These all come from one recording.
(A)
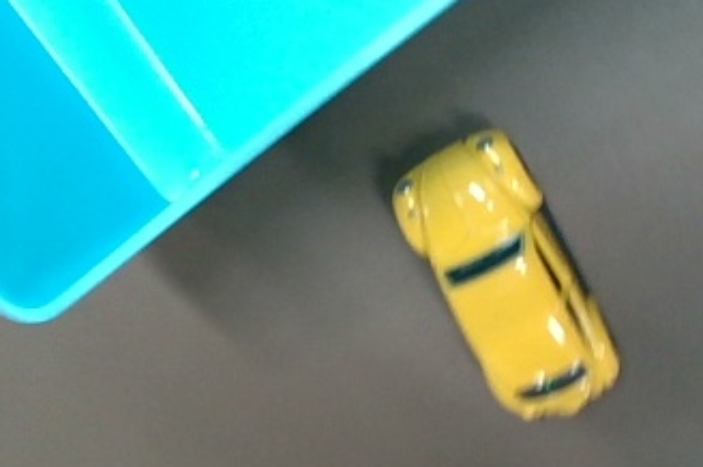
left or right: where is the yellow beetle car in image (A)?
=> right
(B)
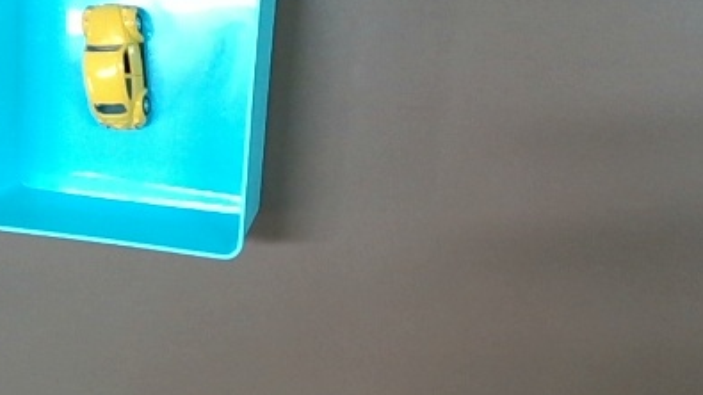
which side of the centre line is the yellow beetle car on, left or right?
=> left
